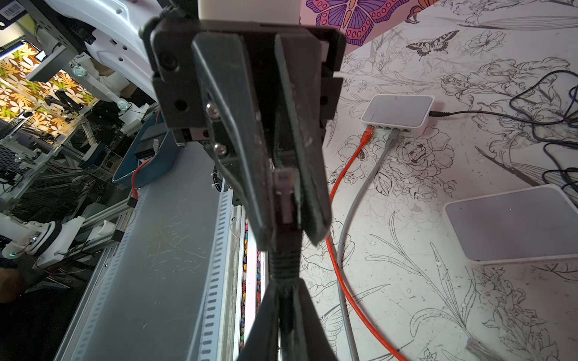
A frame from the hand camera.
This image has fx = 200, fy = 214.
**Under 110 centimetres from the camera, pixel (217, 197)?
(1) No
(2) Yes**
2

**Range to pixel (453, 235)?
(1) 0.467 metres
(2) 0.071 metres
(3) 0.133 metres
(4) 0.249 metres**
4

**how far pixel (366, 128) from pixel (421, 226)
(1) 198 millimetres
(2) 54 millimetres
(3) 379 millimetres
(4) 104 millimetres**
1

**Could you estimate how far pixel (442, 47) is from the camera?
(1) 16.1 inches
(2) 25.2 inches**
1

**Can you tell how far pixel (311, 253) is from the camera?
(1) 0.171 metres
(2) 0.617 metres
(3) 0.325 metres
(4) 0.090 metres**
3

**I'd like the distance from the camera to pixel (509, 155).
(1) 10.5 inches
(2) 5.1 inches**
1

